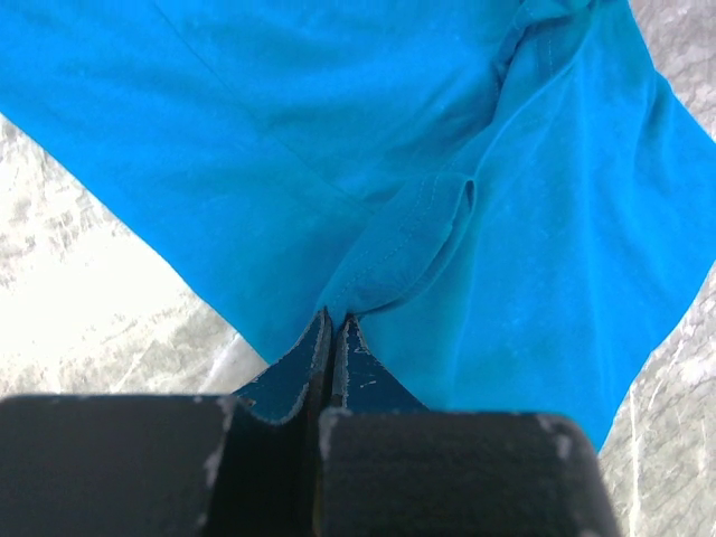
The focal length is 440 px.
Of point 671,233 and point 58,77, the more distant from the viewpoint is point 671,233.
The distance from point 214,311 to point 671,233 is 24.4 centimeters.
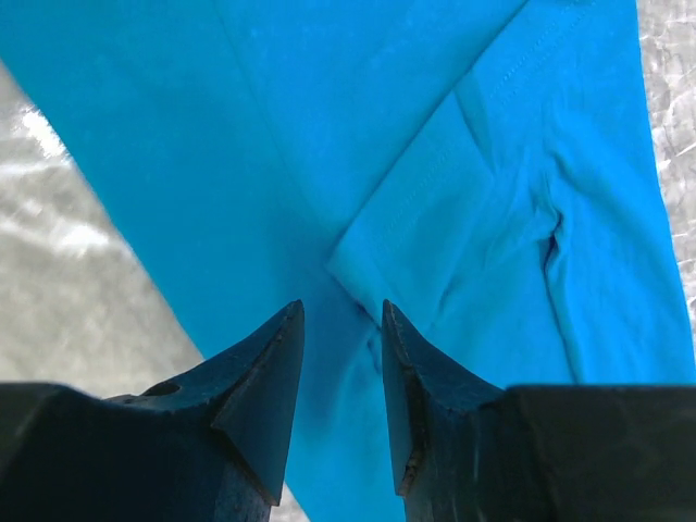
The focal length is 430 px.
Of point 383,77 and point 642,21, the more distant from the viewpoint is point 642,21.
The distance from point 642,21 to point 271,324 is 21.6 centimeters.
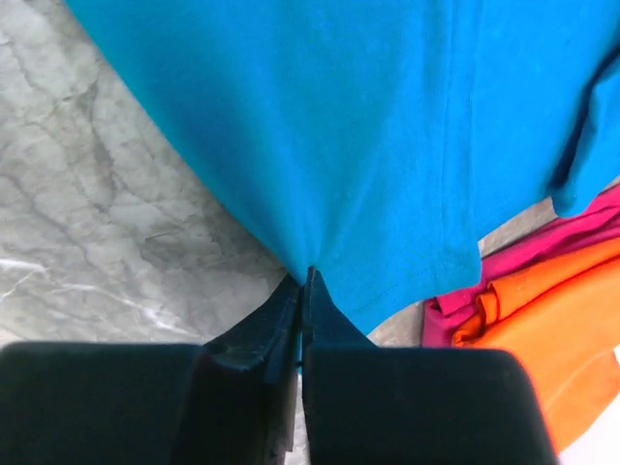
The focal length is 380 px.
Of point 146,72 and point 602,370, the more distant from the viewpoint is point 602,370.
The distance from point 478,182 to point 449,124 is 3.9 centimeters.
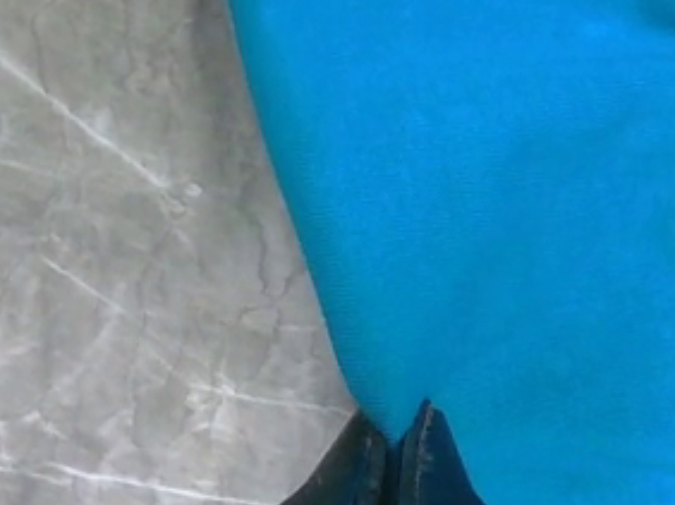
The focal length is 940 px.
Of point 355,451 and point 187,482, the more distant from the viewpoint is point 187,482.
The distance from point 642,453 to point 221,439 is 8.2 centimeters.
